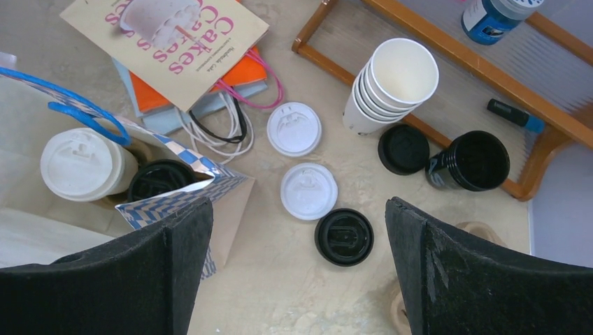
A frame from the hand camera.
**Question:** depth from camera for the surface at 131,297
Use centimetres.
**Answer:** 7.8 centimetres

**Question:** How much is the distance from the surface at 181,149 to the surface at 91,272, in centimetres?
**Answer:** 16.2 centimetres

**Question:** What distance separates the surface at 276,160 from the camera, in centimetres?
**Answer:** 50.8 centimetres

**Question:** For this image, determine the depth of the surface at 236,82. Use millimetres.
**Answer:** 495 millimetres

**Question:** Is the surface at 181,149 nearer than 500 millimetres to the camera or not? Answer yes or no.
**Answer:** Yes

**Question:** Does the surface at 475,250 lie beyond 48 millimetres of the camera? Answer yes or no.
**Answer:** Yes

